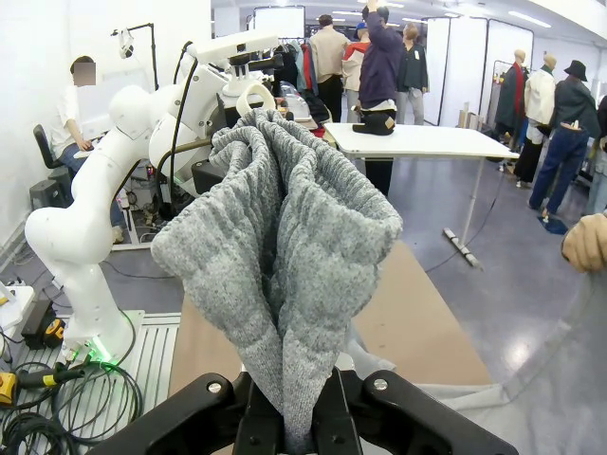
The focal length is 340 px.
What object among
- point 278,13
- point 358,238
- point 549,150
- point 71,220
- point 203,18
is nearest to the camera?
point 358,238

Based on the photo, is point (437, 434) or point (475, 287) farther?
point (475, 287)

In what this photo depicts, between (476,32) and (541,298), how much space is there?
4.521m

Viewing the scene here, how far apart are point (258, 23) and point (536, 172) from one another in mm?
5124

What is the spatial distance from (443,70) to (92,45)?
17.665 ft

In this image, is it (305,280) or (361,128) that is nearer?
(305,280)

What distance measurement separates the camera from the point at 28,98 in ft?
7.782

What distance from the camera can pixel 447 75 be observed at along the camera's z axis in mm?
5164

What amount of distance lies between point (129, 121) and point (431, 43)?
638.3 cm

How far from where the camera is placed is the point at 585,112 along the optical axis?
7.348ft

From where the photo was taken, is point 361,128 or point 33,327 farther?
point 361,128

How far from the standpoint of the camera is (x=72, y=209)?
1.892 feet

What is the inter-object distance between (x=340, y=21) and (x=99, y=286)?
20.385 ft

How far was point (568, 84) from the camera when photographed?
2321mm

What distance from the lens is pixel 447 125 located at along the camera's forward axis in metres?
5.393

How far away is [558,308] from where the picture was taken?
6.128ft

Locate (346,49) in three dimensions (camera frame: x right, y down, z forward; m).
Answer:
(0.492, -2.205, 3.609)

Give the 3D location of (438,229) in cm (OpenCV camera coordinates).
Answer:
(112.1, -6.6, 274.0)

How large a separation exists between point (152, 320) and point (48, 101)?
134.74 inches

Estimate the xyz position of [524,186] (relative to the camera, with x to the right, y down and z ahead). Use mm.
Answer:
(2715, -636, 3613)

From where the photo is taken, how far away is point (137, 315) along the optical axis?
2.933ft

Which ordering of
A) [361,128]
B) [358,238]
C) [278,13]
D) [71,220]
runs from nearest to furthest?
[358,238] < [71,220] < [361,128] < [278,13]

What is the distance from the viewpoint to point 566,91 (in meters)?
2.378
